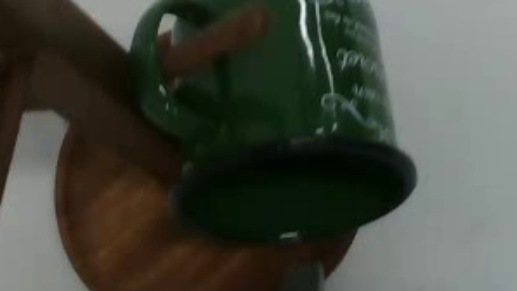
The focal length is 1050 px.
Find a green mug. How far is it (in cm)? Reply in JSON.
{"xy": [285, 130], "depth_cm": 34.4}
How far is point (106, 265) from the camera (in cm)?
45.8
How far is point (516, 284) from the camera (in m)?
0.455
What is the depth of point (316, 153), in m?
0.344
